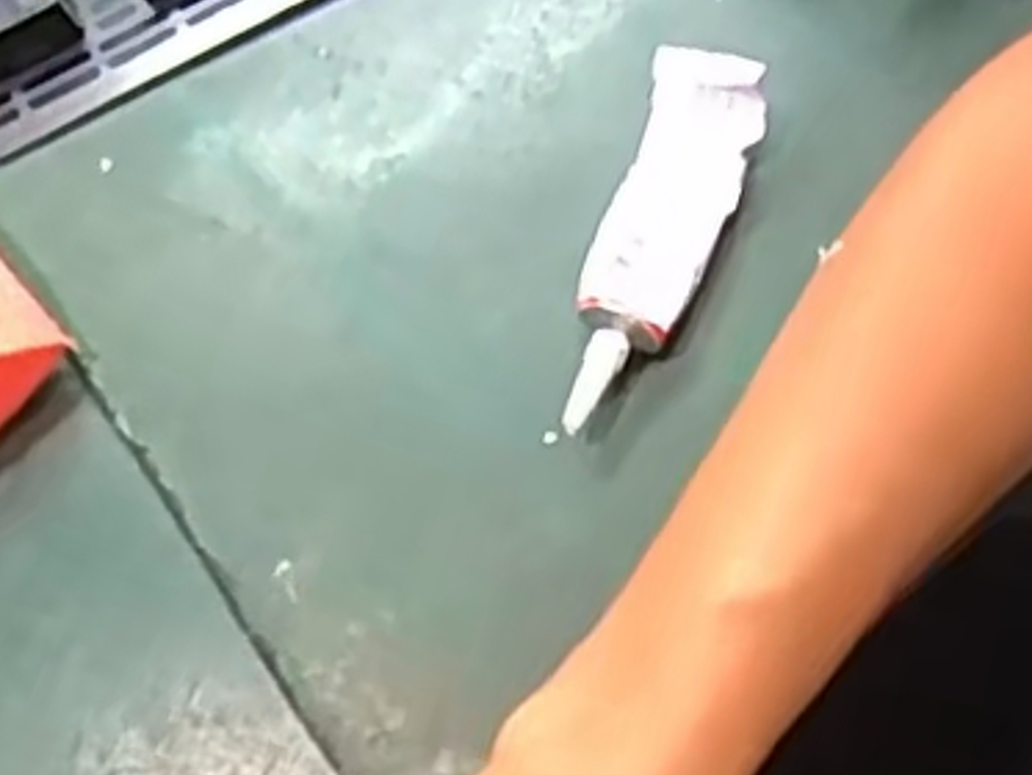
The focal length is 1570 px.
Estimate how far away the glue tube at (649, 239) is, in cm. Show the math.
Edges: (710, 51), (576, 437)
True span ≈ 11.6 cm
Apparent span = √((710 − 576)² + (437 − 51)²) = 409 px
Depth = focal length × true span ÷ apparent span = 1570 × 11.6 ÷ 409 = 44.5 cm
